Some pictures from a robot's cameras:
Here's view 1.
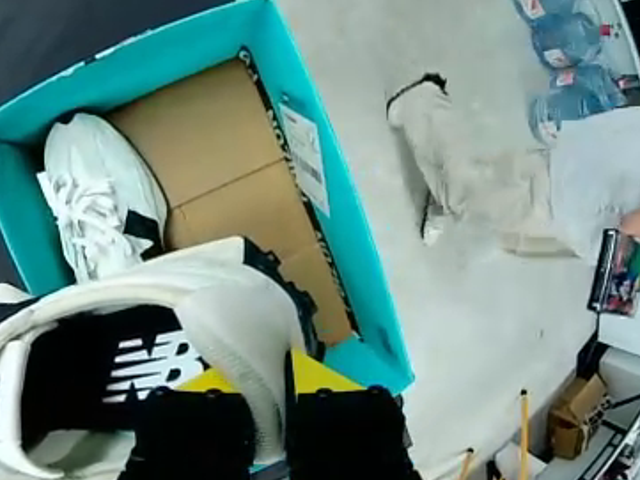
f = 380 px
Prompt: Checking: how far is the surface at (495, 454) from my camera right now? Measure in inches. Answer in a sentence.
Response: The range from the camera to the surface at (495, 454) is 80.0 inches.

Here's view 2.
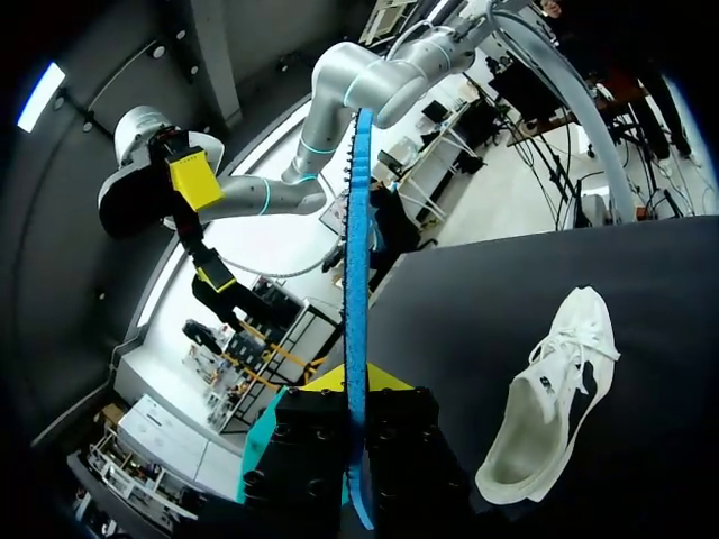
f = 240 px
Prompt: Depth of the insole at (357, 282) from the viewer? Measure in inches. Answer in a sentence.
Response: By my estimate, the insole at (357, 282) is 2.5 inches from the camera.

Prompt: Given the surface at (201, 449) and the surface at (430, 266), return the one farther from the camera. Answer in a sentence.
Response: Between the surface at (201, 449) and the surface at (430, 266), the object deeper in the scene is the surface at (201, 449).

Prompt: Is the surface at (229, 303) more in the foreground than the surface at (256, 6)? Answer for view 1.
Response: Yes.

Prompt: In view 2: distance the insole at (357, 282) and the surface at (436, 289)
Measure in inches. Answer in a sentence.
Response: The straight-line distance between the insole at (357, 282) and the surface at (436, 289) is 24.9 inches.

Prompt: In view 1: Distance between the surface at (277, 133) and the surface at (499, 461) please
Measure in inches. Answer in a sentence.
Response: A string stretched from the surface at (277, 133) to the surface at (499, 461) would measure 102.5 inches.

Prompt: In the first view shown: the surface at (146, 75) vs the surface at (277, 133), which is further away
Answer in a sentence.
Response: Between the surface at (146, 75) and the surface at (277, 133), the object deeper in the scene is the surface at (277, 133).

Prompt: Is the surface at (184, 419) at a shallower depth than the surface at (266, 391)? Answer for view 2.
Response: Yes.

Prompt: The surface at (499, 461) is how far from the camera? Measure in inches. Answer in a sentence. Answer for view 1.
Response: Measured from the camera, the surface at (499, 461) is 78.2 inches away.

